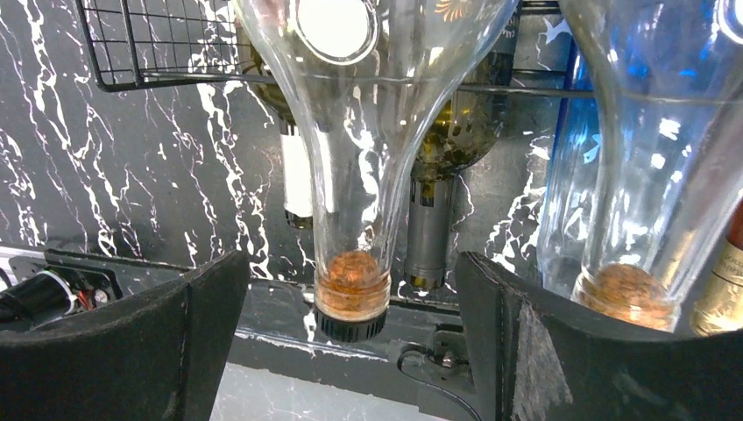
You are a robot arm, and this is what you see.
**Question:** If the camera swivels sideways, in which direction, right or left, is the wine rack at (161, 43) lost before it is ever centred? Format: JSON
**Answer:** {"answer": "right"}

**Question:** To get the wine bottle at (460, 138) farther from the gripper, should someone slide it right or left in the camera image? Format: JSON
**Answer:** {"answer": "right"}

